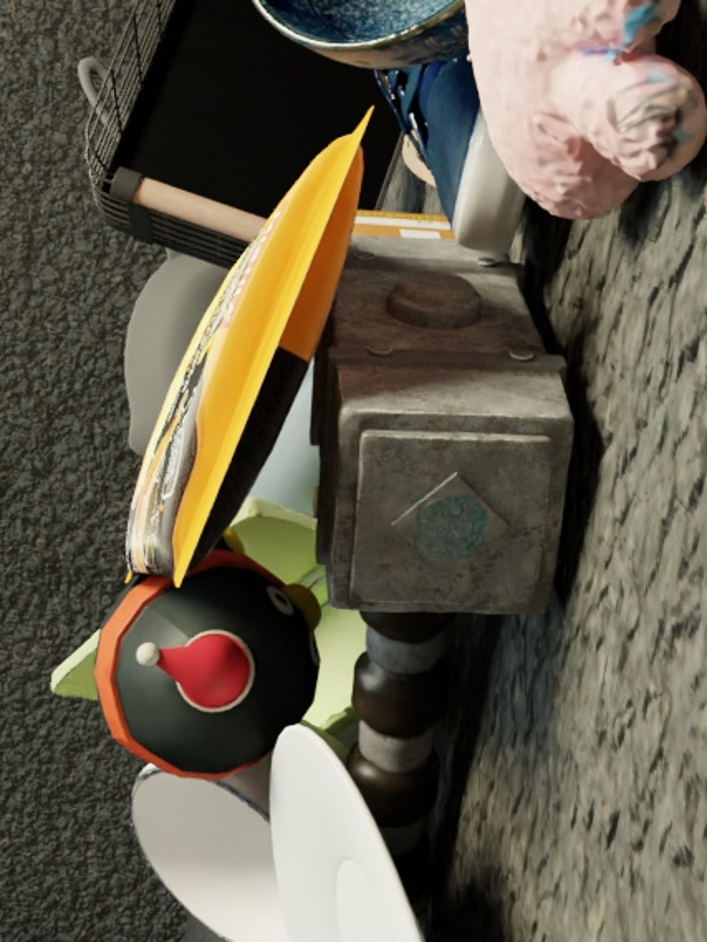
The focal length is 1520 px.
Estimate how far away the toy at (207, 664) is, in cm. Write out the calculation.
Opposite edges: (218, 546), (218, 781)
Real span: about 9.9 cm
Span in the image = 781 - 546 = 235 px
Distance from the camera = focal length * real span / span in the image = 1520 * 9.9 / 235 = 64.0 cm
